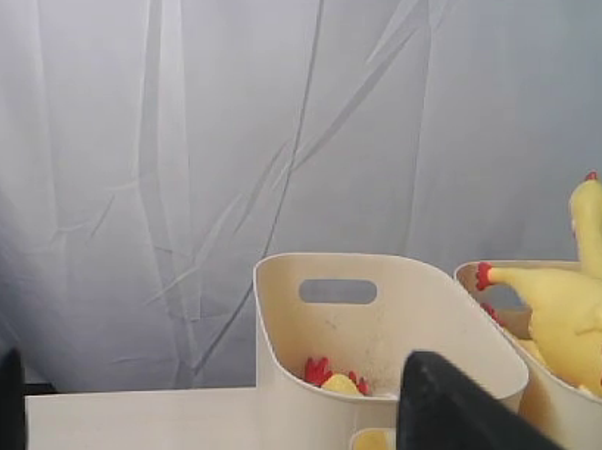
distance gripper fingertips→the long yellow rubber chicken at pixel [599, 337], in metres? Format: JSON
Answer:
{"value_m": 0.442}
